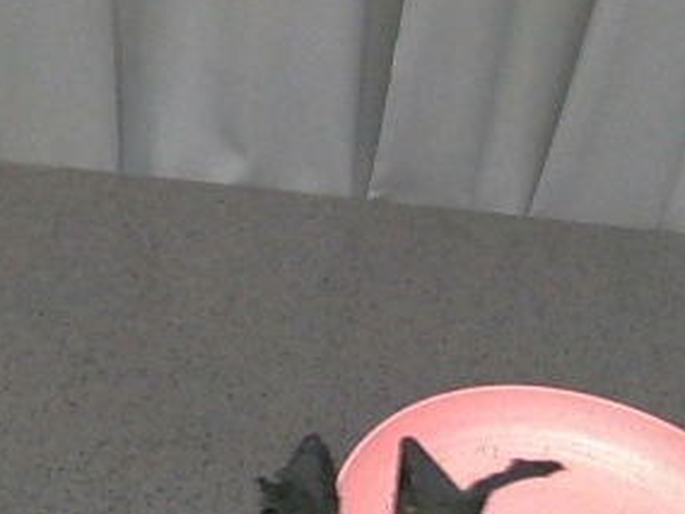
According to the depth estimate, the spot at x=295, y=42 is 70.8 centimeters from the camera.
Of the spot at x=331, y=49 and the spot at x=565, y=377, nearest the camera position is the spot at x=565, y=377.
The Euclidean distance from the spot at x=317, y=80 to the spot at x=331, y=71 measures 1.4 centimeters.
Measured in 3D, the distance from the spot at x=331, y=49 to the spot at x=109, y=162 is 20.2 centimeters.
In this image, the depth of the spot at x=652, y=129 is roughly 72.4 centimeters.
